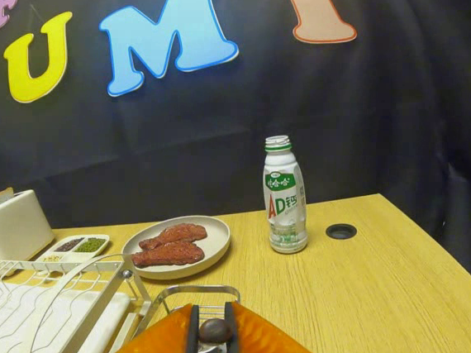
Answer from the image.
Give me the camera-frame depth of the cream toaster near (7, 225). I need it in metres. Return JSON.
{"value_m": 0.481}
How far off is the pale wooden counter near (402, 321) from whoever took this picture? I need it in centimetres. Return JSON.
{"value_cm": 20.4}
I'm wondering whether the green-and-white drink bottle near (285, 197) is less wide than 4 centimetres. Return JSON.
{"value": false}
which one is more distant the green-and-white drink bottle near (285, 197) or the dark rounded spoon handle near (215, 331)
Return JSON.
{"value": "green-and-white drink bottle"}
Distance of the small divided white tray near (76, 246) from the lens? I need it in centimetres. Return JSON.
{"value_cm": 53.8}
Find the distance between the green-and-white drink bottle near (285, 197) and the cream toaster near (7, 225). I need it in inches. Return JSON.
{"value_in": 22.7}
